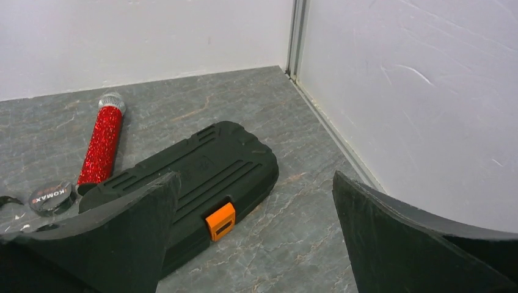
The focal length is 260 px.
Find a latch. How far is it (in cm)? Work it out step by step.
Location: (220, 221)
Edges: (209, 230), (235, 213)
Size in the image = √((235 - 209)² + (230 - 213)²) = 31 px
Physical size ≈ 3.8 cm
Distance = focal length · physical size / size in the image = 260 · 3.8 / 31 = 31.9 cm
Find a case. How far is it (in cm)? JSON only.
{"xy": [201, 168], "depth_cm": 35.4}
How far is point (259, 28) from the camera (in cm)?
63.2
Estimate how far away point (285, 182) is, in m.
0.425
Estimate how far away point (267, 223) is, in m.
0.374
